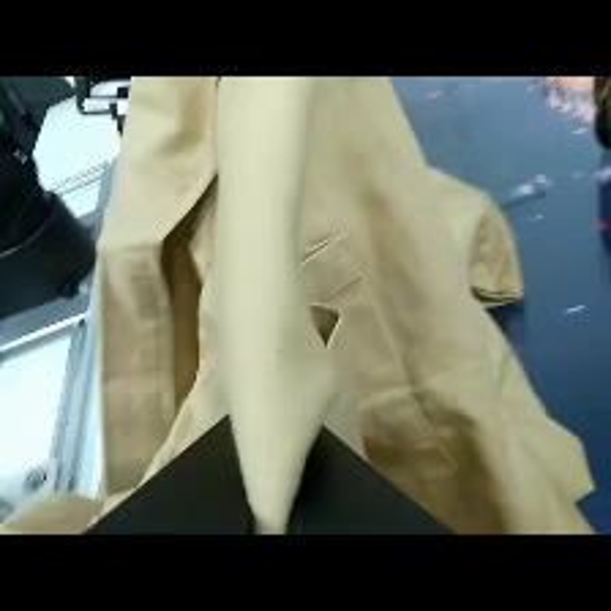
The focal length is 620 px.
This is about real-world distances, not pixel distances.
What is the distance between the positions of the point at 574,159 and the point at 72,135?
79.3cm

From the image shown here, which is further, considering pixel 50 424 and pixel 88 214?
pixel 88 214

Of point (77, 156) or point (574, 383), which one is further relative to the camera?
point (77, 156)

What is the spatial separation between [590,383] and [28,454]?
0.45 meters

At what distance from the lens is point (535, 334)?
0.43m

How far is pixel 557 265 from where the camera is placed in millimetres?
456

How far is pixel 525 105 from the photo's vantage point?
589 millimetres

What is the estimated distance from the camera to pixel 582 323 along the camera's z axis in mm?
418

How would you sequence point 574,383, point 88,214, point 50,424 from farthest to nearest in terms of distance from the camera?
point 88,214, point 50,424, point 574,383

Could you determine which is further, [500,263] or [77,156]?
[77,156]

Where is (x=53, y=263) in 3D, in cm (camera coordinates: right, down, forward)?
(-22.6, -8.1, 66.6)

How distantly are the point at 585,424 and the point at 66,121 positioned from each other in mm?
989

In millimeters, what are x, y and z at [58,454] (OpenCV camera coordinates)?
(-180, 100, 544)

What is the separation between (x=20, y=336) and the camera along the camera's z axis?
2.207ft

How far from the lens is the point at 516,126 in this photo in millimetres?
576

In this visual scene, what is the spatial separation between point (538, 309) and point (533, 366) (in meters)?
0.05

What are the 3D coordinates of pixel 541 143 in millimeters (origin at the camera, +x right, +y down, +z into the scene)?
(240, -171, 547)

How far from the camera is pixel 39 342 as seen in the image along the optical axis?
0.67 metres

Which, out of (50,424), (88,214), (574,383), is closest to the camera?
(574,383)

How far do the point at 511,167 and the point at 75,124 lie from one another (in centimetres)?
77.7

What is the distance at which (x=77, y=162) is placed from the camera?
0.95 metres

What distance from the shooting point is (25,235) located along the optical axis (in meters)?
0.64

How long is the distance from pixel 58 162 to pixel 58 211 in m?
0.36
